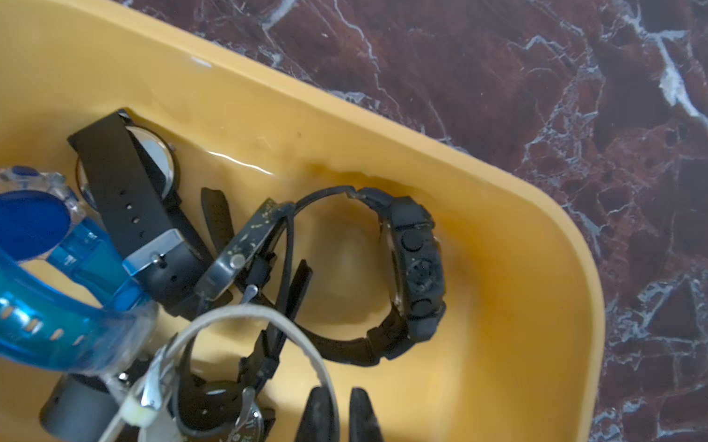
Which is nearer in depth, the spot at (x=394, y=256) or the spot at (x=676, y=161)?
The spot at (x=394, y=256) is in front.
